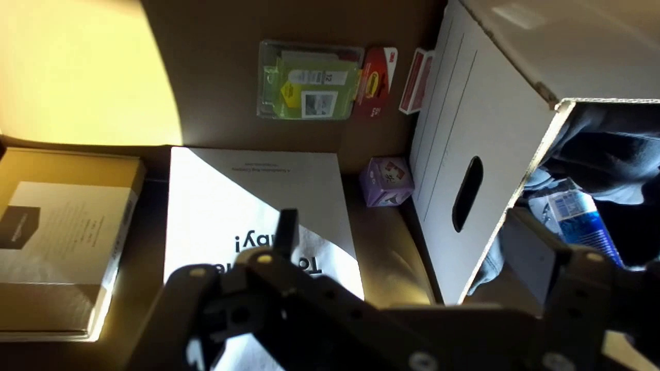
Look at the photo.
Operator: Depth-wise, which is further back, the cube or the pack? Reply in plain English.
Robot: It's the cube.
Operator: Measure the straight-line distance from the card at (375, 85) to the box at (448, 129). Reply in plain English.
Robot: About 119 mm apart.
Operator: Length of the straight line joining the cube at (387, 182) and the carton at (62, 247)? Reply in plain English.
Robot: It comes to 412 mm.
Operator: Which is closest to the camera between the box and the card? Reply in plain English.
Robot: The box.
